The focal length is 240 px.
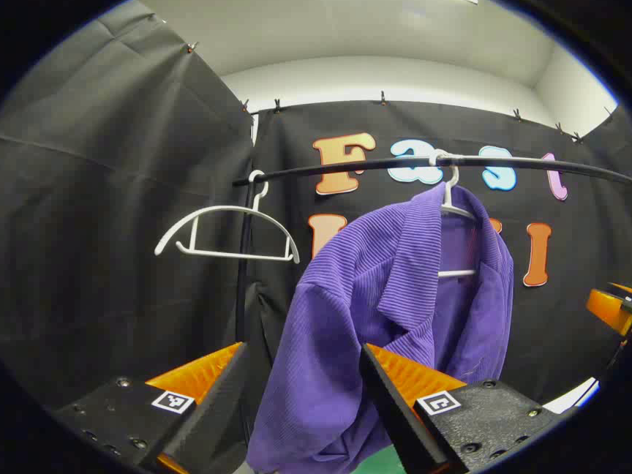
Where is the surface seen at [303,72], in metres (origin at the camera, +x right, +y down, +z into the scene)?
(-0.111, -2.045, 1.965)

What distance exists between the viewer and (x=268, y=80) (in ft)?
6.555

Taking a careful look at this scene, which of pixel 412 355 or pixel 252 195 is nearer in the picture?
pixel 412 355

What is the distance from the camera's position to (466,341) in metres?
0.232

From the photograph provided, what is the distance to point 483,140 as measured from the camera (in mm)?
800

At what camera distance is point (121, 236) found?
0.369 m

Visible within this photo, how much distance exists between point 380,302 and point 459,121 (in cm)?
114.9

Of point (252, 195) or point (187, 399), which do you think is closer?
point (187, 399)

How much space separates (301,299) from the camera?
20.0cm

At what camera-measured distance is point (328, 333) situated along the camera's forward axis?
19.5 centimetres

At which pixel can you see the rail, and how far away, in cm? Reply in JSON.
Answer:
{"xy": [352, 166], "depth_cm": 35.0}

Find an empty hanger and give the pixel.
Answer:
[224, 227]

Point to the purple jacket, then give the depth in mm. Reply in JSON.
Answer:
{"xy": [382, 322], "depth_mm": 224}

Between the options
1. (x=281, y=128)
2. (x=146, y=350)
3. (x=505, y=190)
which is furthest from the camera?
(x=281, y=128)

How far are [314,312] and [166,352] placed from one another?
0.541 metres

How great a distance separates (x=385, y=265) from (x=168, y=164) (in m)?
0.603

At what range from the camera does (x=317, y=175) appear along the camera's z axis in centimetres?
92.2

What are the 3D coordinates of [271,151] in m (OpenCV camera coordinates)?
(-0.209, -0.455, 1.019)

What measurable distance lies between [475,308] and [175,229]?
0.407 meters

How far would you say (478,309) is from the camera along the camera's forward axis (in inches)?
9.31
